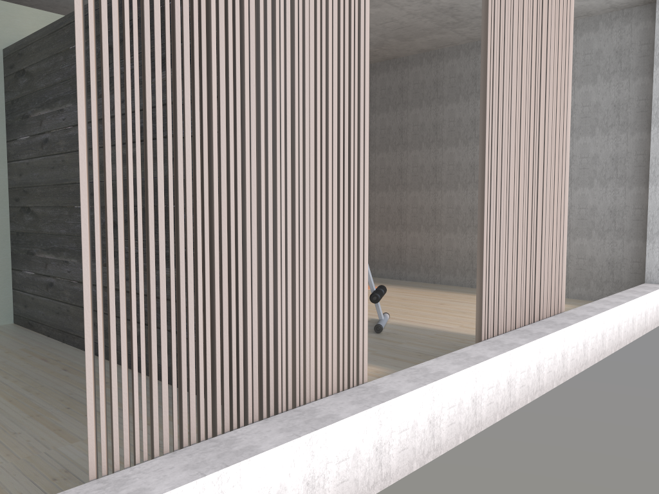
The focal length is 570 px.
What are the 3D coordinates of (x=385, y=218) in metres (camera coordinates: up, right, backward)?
(0.37, 0.72, -7.34)

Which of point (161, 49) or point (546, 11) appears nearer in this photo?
point (161, 49)

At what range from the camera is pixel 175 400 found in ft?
5.25

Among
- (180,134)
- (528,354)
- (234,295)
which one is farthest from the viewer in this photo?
(528,354)

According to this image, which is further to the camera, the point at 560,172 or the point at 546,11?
the point at 560,172

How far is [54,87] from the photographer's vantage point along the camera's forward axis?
3798 millimetres

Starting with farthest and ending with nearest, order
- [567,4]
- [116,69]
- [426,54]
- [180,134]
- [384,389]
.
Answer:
[426,54] > [567,4] > [384,389] > [180,134] > [116,69]

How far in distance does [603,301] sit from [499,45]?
2107 millimetres

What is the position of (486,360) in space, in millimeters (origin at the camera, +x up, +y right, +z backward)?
(-500, 690, -2512)

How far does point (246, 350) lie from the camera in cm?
179

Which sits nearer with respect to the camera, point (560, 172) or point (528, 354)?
point (528, 354)

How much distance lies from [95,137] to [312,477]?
1146 mm

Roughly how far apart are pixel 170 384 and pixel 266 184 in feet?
5.29

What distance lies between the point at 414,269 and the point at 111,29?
4716mm

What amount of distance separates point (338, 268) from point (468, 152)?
4.79 m

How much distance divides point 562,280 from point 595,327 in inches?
13.7

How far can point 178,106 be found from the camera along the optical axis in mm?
1564

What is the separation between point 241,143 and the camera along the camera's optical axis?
177 centimetres

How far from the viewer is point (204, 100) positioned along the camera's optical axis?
1.62 m

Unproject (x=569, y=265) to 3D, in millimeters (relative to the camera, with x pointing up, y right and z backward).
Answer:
(-186, 2433, -5776)

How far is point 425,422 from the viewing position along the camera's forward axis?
2172mm

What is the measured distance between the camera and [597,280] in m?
5.60

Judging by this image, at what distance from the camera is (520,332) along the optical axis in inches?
121
